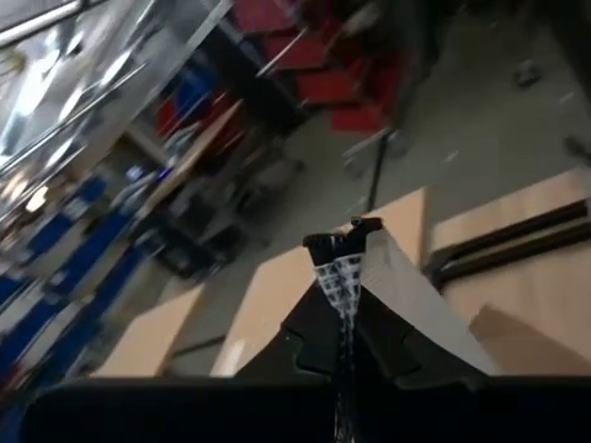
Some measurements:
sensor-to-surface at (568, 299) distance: 2.0 ft
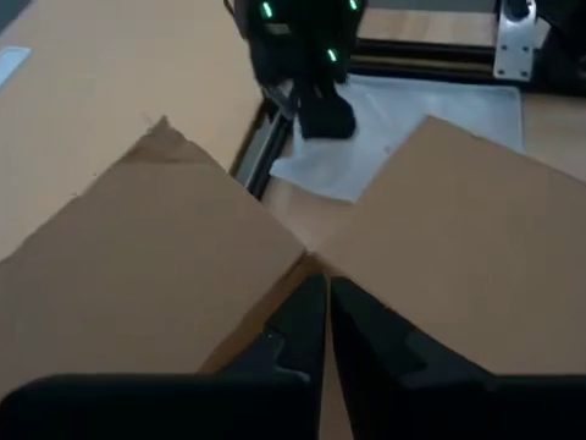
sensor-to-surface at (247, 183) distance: 1.9 ft
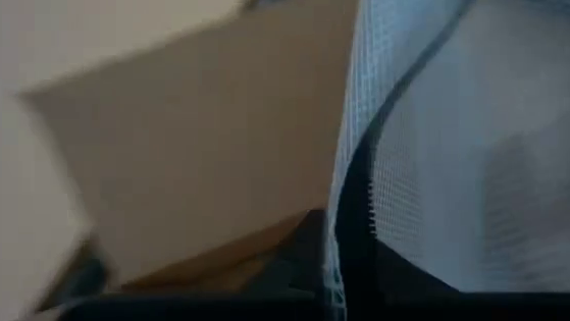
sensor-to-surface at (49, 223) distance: 1.6 ft
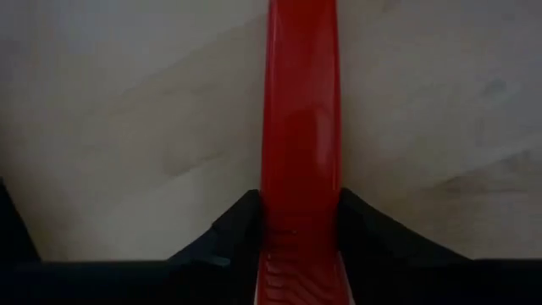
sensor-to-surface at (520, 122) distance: 0.3 ft
